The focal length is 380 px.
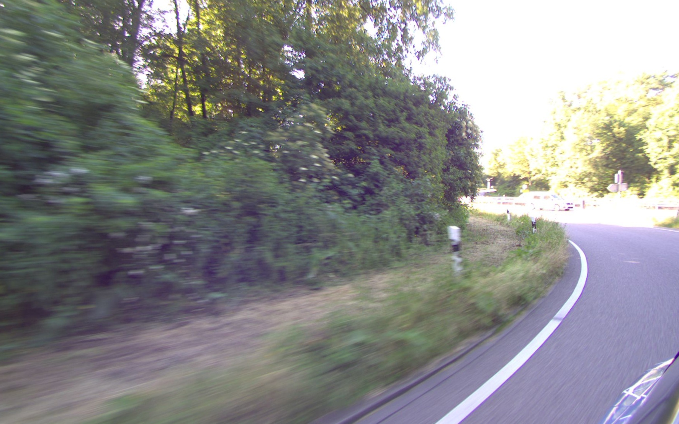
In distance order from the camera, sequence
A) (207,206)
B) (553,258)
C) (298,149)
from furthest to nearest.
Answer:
(298,149) → (553,258) → (207,206)

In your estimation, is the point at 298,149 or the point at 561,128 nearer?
the point at 298,149

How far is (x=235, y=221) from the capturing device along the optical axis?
770cm

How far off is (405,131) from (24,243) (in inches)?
436

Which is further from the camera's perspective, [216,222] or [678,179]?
[678,179]

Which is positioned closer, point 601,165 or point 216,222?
point 216,222

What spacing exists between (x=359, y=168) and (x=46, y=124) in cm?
847

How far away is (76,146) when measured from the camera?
614cm

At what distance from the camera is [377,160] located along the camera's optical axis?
37.6 ft

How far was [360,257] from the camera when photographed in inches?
350

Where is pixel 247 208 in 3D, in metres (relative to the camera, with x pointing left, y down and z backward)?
(1.84, -0.07, -7.61)

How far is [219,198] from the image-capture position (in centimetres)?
788

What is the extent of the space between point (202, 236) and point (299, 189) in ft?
9.71

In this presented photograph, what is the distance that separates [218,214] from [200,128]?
24.9 feet

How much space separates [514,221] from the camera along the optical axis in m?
21.2

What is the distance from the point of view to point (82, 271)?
15.7 feet

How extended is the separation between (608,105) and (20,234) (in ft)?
304

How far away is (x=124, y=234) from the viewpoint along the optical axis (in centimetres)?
515

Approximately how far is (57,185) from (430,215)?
1035cm

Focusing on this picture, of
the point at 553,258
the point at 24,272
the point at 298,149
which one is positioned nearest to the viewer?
the point at 24,272

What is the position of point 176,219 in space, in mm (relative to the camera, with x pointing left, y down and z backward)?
(2609, 112, -6032)

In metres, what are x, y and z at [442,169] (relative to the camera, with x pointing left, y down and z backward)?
(-4.47, -1.78, -16.67)

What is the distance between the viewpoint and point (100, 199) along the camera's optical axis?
4802mm
